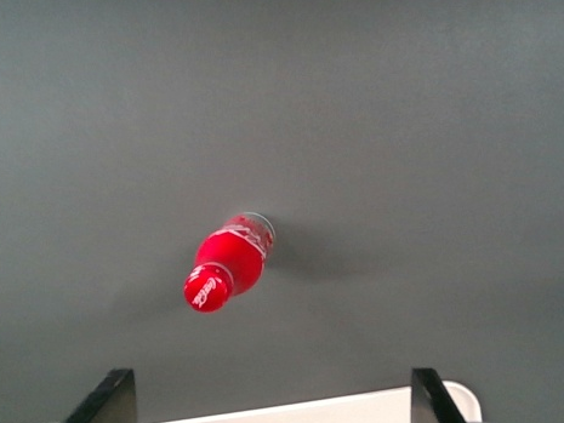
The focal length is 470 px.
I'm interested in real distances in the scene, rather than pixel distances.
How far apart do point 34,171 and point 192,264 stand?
18.7cm

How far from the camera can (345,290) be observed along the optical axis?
0.476 metres

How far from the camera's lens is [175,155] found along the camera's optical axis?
47.3 cm

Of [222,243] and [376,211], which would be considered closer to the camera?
[222,243]

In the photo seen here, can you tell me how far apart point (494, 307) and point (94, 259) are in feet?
1.364

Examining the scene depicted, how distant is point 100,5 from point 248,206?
0.243 m

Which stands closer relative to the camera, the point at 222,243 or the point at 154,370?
the point at 222,243

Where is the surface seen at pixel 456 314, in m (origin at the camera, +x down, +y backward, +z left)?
(0.106, -0.471, -0.179)

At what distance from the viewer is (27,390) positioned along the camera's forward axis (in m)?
0.515

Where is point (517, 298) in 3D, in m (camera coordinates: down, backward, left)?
(0.089, -0.465, -0.239)

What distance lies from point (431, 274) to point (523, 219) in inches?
4.16

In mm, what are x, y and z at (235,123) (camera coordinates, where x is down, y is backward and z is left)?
(-87, -465, 45)

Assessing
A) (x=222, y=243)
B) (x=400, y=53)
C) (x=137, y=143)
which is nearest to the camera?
(x=222, y=243)

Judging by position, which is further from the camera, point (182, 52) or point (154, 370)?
point (154, 370)

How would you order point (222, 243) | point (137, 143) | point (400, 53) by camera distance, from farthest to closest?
1. point (137, 143)
2. point (400, 53)
3. point (222, 243)

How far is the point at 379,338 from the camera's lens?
1.574ft

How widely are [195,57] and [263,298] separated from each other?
0.822 feet

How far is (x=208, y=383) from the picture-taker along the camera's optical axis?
0.499 metres

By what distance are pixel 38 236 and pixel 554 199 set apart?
0.527 m

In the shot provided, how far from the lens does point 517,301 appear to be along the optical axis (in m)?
0.465

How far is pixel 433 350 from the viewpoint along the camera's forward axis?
18.79 inches

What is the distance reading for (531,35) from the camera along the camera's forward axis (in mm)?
434

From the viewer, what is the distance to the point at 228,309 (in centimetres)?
48.8
